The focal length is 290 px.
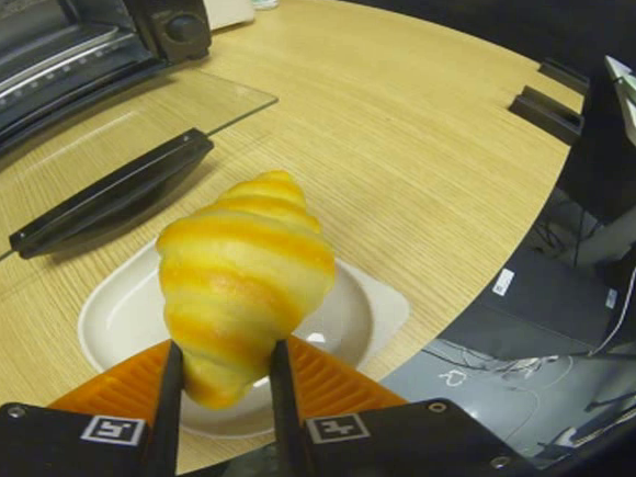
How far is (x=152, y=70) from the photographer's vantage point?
0.798 feet

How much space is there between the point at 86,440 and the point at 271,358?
8.9 centimetres

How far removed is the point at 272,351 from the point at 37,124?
0.992 ft

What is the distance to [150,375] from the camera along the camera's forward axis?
8.7 cm

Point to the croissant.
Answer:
[245, 279]

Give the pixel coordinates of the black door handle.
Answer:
(114, 192)

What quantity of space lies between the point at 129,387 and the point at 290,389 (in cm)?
6.1

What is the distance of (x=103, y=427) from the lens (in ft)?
0.153

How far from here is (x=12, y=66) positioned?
0.422 ft

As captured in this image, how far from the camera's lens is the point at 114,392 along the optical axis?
0.069m

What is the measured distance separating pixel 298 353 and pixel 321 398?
33 mm

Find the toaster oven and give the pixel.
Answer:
(20, 58)

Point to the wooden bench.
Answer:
[416, 143]

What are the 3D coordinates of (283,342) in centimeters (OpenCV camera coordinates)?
(-1.4, 4.8, 12.5)

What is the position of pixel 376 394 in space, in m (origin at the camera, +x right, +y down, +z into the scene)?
(0.032, 0.057, 0.097)

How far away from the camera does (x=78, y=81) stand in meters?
0.177

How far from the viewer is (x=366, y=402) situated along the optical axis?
0.302 feet

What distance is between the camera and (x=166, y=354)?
0.106 metres

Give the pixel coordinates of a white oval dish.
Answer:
[366, 318]
